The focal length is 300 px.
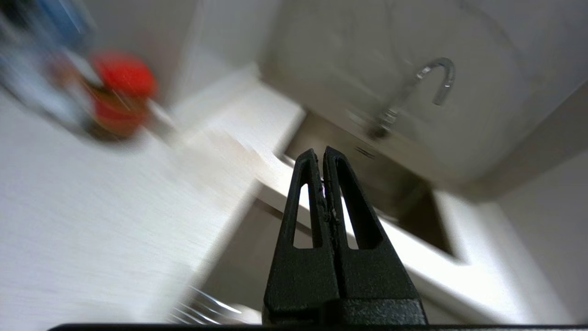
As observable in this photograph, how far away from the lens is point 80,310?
0.294 meters

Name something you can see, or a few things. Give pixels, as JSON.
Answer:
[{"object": "curved tap", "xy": [450, 75]}]
